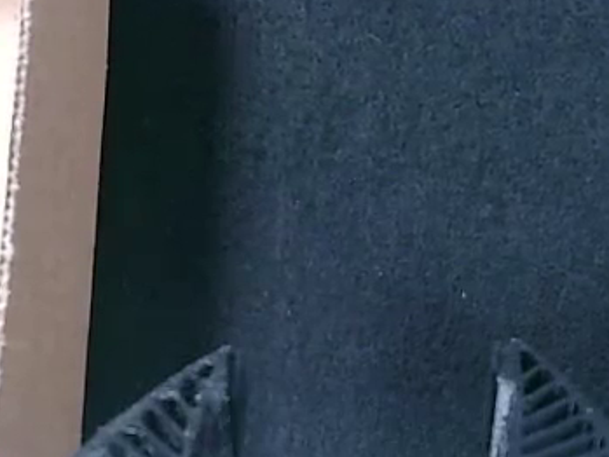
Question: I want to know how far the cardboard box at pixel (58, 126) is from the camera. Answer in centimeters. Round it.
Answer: around 15 cm

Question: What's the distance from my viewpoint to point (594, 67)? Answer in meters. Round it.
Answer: around 0.18 m

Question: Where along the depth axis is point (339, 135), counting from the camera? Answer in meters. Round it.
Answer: around 0.18 m

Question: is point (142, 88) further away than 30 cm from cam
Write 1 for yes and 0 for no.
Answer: 0

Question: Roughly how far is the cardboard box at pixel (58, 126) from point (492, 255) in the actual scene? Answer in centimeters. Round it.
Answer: around 9 cm

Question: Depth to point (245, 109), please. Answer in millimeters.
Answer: around 187 mm

